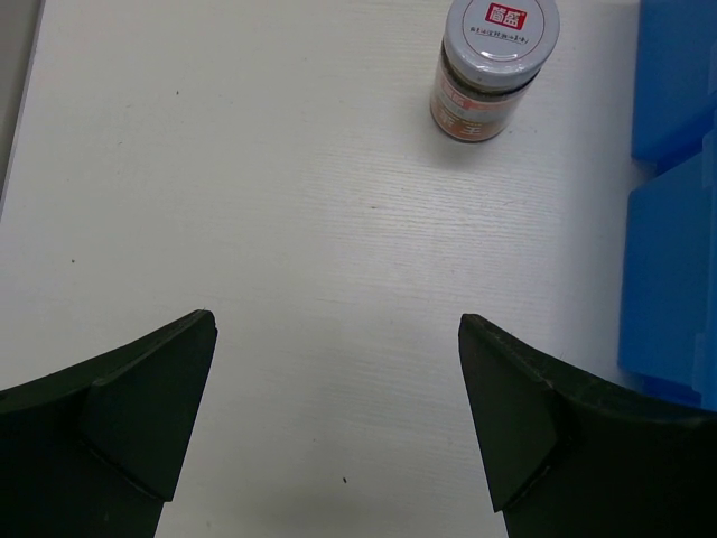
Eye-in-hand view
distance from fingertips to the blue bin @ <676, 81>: 11 inches
